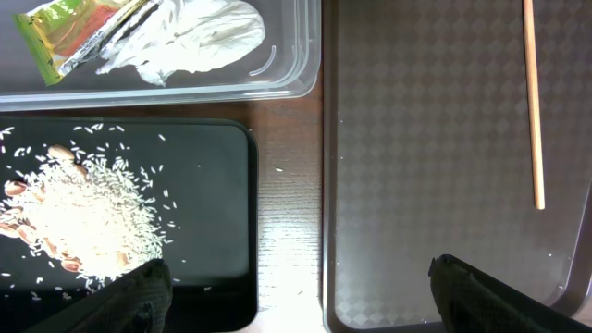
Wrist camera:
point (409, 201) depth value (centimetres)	29.3
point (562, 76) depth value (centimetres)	28.0
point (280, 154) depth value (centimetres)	27.0
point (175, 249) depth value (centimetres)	27.8
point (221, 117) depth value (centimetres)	25.6
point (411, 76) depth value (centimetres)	26.4
